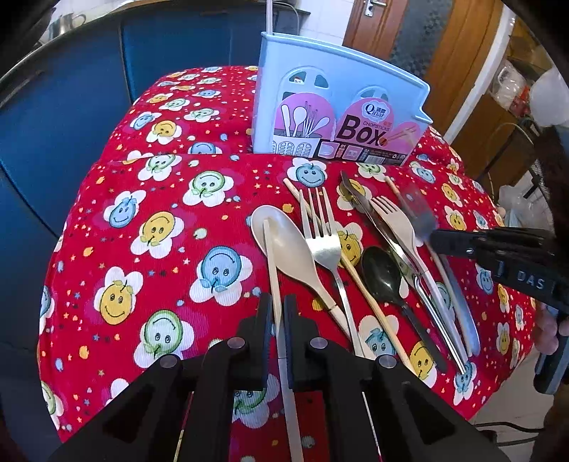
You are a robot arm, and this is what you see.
The camera's distance to the fork at (x=420, y=213) comes out to 17.6 cm.
The distance separating the red cloth at (x=117, y=220) and the chopstick at (x=271, y=263) is roughly 12.4 cm.
The camera is separated from the red cloth at (x=117, y=220) by 13.6 cm.
From where the picture was taken, the point at (x=285, y=136) is about 17.7 cm away.
From the fork at (x=420, y=213) to the point at (x=441, y=238) it is 4.3 cm.
From the viewpoint of this photo, the point at (x=105, y=324) is 9.9 cm away.
In this photo, of the point at (x=113, y=332) and the point at (x=441, y=238), the more distant one is the point at (x=441, y=238).
